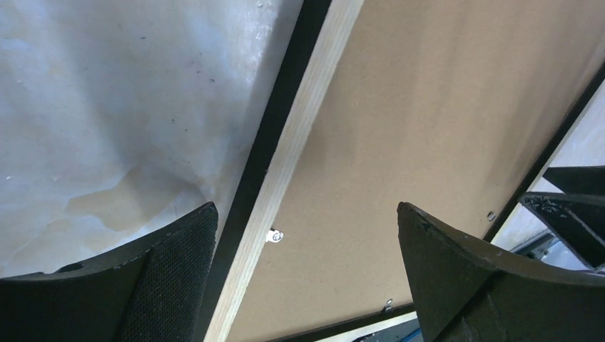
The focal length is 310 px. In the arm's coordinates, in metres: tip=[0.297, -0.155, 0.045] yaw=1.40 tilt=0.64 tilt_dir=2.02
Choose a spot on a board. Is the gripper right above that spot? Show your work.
Board: pixel (463, 75)
Where the gripper would land: (287, 190)
Offset right in the picture: about 0.139 m
Offset up in the picture: about 0.044 m
Picture right, in the arm's axes = (cos(yaw), sin(yaw)) = (cos(1.40), sin(1.40)) = (0.170, 0.985)
Picture up, in the arm's axes = (-sin(yaw), cos(yaw)) = (-0.985, 0.170)
Move = offset right * picture right + offset up * picture up = 0.139 * (0.170, 0.985) + 0.044 * (-0.985, 0.170) = (-0.020, 0.144) m
Goal = tip + move = (0.297, -0.155) + (-0.020, 0.144) = (0.277, -0.011) m
Distance to move = sqrt((-0.020)^2 + 0.144^2) = 0.145 m
Lined up (within 0.02 m)? 0.145 >= 0.02, so no
